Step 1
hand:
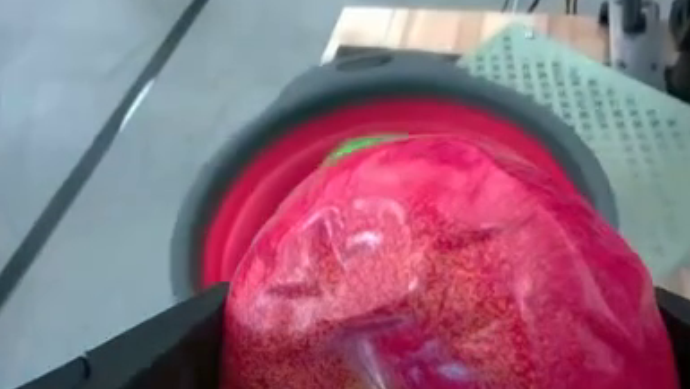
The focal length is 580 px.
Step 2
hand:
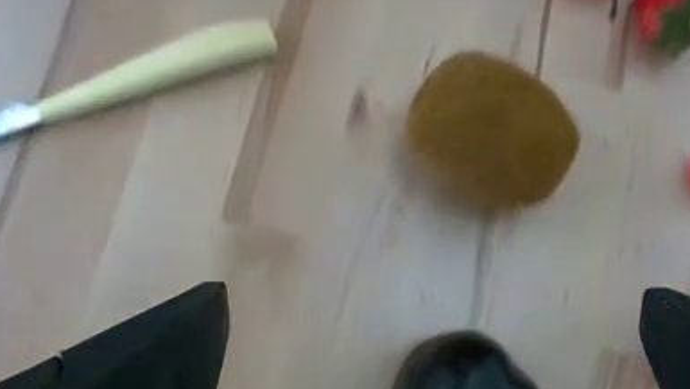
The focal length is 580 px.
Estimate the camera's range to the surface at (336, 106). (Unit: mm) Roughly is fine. Around 276 mm.
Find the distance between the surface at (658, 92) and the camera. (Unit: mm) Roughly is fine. Close to 284 mm.
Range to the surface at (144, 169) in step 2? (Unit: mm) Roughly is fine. Approximately 265 mm.
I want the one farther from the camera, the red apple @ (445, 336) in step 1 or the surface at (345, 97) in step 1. The surface at (345, 97) in step 1 lies farther out.
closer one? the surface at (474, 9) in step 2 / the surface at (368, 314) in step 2 The surface at (368, 314) in step 2 is the nearer one.
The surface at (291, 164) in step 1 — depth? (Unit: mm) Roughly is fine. Roughly 324 mm.
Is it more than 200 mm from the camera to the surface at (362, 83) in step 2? Yes.
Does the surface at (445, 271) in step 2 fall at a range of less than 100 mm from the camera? No.
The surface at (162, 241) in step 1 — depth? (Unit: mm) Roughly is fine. It's 1704 mm away.
